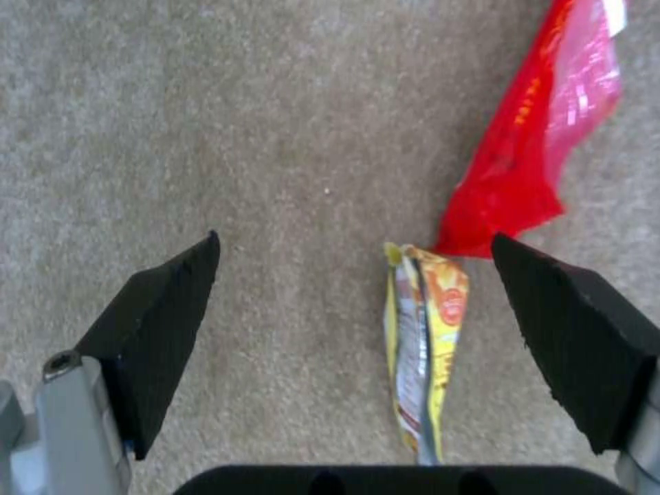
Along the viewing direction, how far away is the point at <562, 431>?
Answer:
0.215 m
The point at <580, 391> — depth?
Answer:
0.085 m
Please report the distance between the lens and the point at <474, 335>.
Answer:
0.211 m
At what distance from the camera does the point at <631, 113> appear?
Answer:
0.215 m
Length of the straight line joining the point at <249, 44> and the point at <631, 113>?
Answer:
0.248 m
